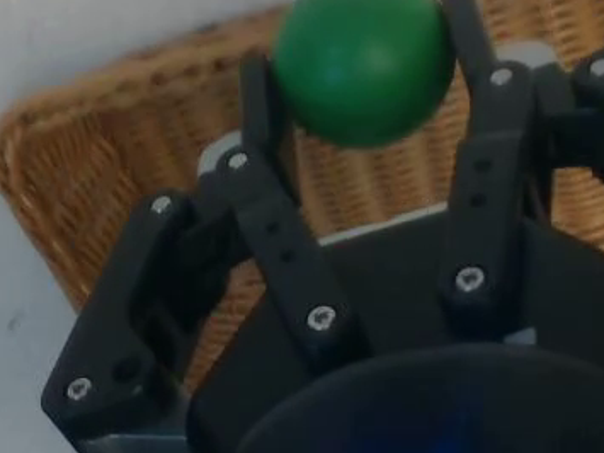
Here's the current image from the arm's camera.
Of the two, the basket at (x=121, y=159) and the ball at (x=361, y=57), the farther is the basket.
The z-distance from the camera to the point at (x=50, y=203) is 40.9 cm.
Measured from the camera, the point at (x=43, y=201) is 40.5 cm away.
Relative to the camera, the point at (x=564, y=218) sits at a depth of 47.1 cm.
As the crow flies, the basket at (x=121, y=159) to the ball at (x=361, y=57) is 25.3 cm.
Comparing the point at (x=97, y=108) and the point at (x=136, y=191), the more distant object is the point at (x=136, y=191).
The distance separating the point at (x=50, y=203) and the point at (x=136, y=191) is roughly 5.4 cm.
